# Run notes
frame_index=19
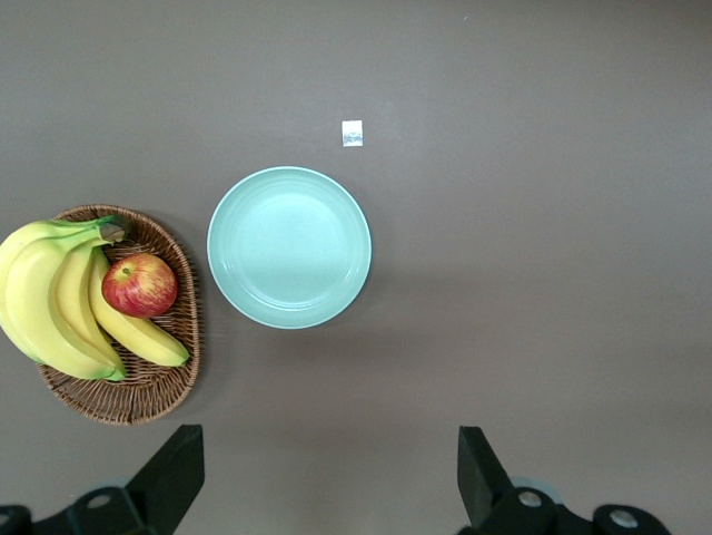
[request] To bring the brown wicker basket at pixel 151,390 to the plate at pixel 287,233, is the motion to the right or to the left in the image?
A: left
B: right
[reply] B
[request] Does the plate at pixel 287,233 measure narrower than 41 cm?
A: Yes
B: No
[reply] A
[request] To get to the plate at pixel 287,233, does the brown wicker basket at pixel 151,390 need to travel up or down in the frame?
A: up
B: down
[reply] A
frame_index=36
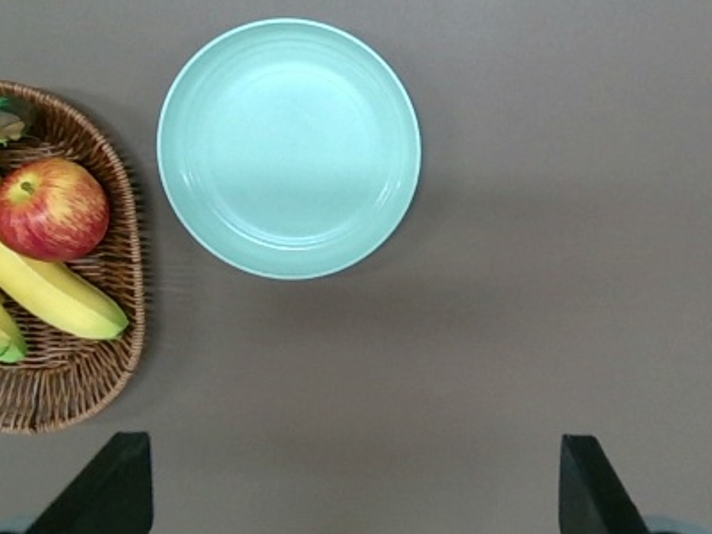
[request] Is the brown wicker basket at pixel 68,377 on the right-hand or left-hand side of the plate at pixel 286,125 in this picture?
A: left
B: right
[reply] A
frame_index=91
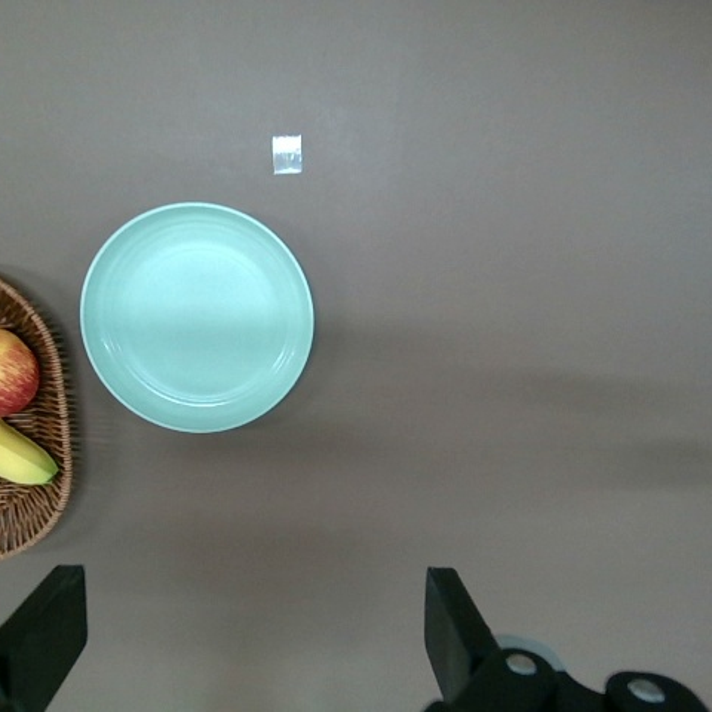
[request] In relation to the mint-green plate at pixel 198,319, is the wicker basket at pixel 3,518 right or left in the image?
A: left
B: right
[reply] A
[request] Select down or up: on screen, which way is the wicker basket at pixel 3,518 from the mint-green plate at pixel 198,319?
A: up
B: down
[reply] B
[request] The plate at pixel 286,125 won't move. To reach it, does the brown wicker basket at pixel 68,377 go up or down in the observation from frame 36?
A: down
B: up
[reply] B
